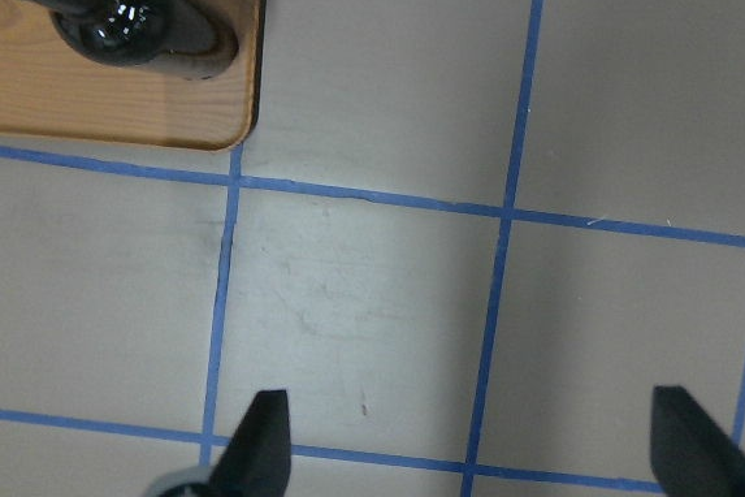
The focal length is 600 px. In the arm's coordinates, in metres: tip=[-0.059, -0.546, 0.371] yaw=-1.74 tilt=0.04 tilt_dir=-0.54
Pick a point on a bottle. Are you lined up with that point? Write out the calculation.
Bottle: pixel (118, 9)
Where the gripper would land: (428, 221)
Gap right in the picture ~ -0.176 m
Gap up in the picture ~ 0.144 m
Picture right, in the arm's axes = (cos(yaw), sin(yaw)) = (cos(-1.74), sin(-1.74)) = (-0.168, -0.986)
Picture up, in the arm's axes = (-sin(yaw), cos(yaw)) = (0.986, -0.168)
Move = gap right * picture right + gap up * picture up = -0.176 * (-0.168, -0.986) + 0.144 * (0.986, -0.168) = (0.172, 0.149) m
Target = tip + move = (-0.059, -0.546) + (0.172, 0.149) = (0.113, -0.397) m
Distance to move = sqrt(0.172**2 + 0.149**2) = 0.228 m
Lined up (within 0.02 m)? 0.228 >= 0.02, so no
